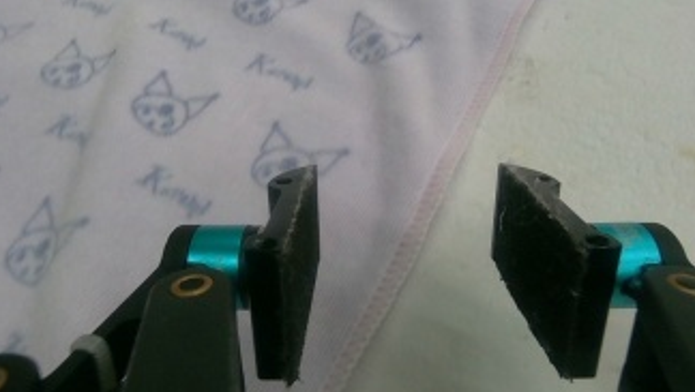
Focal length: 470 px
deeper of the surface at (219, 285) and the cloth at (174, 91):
the cloth at (174, 91)
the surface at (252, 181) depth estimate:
5.8 in
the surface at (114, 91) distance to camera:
7.0 in
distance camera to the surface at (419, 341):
4.6 in
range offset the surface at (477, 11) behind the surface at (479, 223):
1.8 in
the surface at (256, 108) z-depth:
6.4 in
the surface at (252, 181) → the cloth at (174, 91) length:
2.1 in
